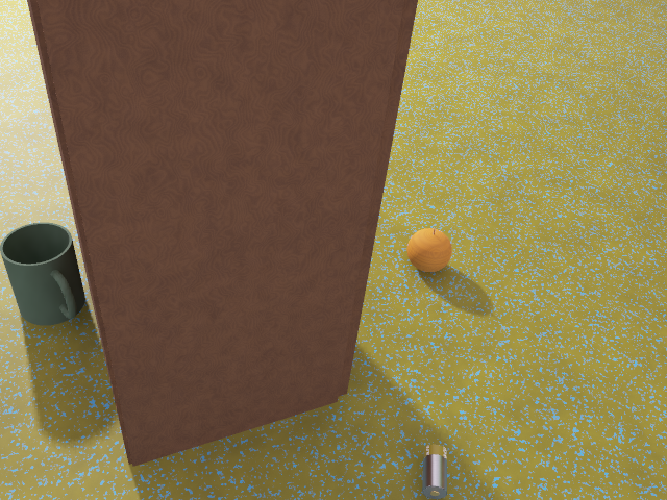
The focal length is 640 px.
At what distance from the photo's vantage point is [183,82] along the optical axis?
1.382ft

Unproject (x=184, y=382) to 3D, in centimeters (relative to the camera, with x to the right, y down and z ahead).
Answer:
(-14.4, 12.9, 61.9)

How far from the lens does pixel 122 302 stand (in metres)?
0.521

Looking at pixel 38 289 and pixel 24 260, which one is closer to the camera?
pixel 38 289

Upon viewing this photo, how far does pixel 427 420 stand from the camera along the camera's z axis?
752 mm

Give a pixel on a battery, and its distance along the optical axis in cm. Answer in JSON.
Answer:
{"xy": [435, 472], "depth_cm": 67.2}

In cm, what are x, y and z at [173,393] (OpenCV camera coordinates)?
(-15.6, 14.0, 62.2)

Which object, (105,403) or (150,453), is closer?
(150,453)

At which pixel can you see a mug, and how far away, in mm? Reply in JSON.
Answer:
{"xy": [44, 277], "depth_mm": 754}

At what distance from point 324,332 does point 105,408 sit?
272 mm

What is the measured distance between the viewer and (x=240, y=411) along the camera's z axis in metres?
0.689

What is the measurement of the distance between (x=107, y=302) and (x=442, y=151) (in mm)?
832

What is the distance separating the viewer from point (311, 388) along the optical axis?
0.717 meters

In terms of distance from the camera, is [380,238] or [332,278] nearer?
[332,278]

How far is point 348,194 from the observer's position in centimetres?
54.8

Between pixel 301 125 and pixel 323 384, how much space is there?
0.345 m

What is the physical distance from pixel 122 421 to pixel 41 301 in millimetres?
238

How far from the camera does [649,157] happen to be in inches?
50.07

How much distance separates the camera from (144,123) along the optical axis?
0.428 m
